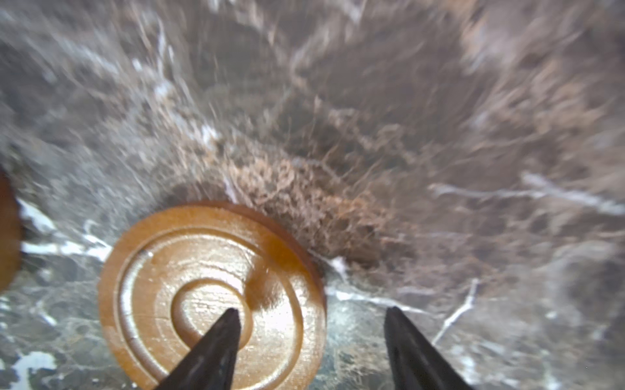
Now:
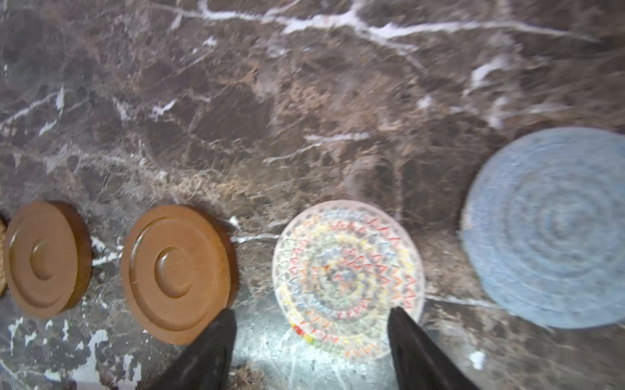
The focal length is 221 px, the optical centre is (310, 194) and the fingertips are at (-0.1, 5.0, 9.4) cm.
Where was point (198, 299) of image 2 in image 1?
[250, 366]
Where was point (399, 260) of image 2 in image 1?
out of view
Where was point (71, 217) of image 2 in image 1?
out of view
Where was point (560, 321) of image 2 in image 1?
out of view
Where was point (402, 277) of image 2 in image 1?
out of view
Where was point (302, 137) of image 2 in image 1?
[517, 172]
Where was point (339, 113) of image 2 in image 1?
[599, 156]
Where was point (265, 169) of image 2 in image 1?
[428, 202]
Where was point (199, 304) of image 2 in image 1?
[252, 373]
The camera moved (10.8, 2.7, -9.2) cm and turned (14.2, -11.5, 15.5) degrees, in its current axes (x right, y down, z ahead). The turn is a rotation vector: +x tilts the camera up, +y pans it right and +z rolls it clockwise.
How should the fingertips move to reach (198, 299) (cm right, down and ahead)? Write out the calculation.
In image 1: (250, 366)
Lens distortion: small
With the camera's turn undone = (250, 366) rotated by (-14.2, 11.5, -15.5) degrees = (354, 480)
Disparity in y = 480 - 299 = 181 px
Pixels from centre = 480 - 194 = 286 px
Depth = (focal length * move down - pixels from centre * move ahead) / disparity = (221 * 2.7 - 286 * (-9.2)) / 181 = (596.7 - (-2631.2)) / 181 = 3227.9 / 181 = 17.8 cm
Right of the camera ≈ -9.0 cm
Down from the camera ≈ 8.0 cm
Offset = (right, down, depth) - fingertips = (-9.0, 8.0, 17.8) - (-0.1, 5.0, 9.4) = (-8.9, 3.0, 8.4) cm
If I closed now, would that point be between the fingertips? no
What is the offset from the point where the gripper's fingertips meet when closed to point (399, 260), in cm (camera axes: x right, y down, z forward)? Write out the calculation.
In image 1: out of view, so can't triangulate
Estimated depth ≈ 14.5 cm
Right of the camera ≈ 5.9 cm
Down from the camera ≈ 4.1 cm
Offset = (right, down, depth) - fingertips = (5.9, 4.1, 14.5) - (-0.1, 5.0, 9.4) = (6.0, -0.9, 5.1) cm
If I closed now, would that point be between the fingertips? no
